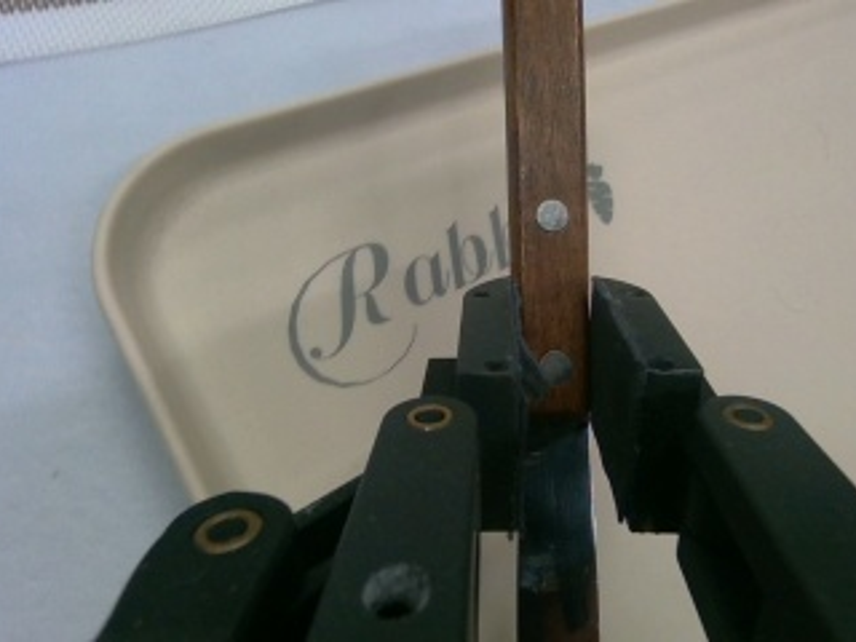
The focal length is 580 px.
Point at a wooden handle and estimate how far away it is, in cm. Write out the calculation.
Pixel: (544, 65)
Edge pixels: (508, 209), (583, 207)
Size in pixels = sqrt((583 - 508)^2 + (209 - 207)^2) = 75 px
Actual size ≈ 1.2 cm
Distance from the camera = focal length * actual size / size in pixels = 580 * 1.2 / 75 = 9.3 cm
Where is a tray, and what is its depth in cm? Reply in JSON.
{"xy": [827, 135], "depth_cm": 21.0}
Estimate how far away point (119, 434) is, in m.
0.12
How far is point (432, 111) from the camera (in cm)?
16.3
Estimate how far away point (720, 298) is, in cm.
16.9
